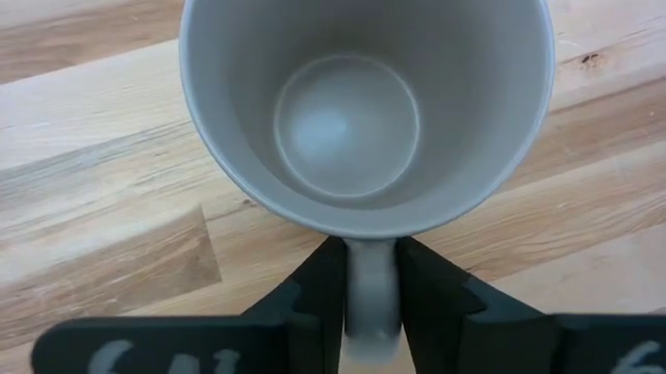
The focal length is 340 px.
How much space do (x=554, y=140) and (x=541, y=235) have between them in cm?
5.4

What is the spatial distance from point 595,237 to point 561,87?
0.087 metres

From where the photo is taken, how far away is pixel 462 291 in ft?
0.219

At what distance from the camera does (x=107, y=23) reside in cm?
18.0

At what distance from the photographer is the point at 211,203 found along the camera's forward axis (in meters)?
0.177

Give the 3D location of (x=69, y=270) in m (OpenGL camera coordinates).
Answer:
(-0.137, -0.041, -0.171)

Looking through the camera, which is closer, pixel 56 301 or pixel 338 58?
pixel 338 58

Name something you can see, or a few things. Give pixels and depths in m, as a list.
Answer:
- pale grey-white mug (364, 104): 0.144 m

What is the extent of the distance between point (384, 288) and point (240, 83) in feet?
0.260

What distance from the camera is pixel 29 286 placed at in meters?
0.169

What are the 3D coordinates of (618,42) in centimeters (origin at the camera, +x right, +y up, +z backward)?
(16.5, 8.7, -19.5)

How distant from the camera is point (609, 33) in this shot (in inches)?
7.70

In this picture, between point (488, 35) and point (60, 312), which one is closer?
point (488, 35)

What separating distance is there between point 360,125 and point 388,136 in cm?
1.3

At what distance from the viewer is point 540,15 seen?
0.087 m

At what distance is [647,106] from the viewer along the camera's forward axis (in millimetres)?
194

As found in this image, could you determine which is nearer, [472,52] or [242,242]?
[472,52]

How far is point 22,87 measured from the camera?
17.5 centimetres
